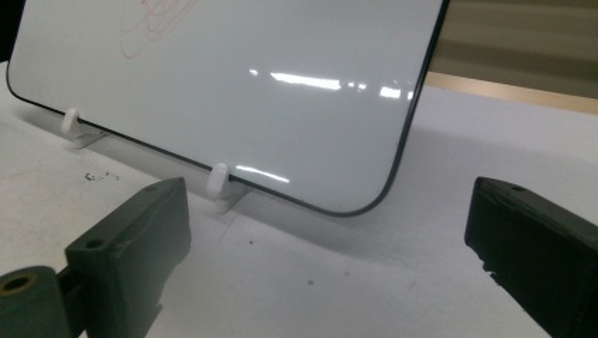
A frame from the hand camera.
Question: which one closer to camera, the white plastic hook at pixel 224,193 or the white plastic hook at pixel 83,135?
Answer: The white plastic hook at pixel 224,193

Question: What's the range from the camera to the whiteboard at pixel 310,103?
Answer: 7.3 in

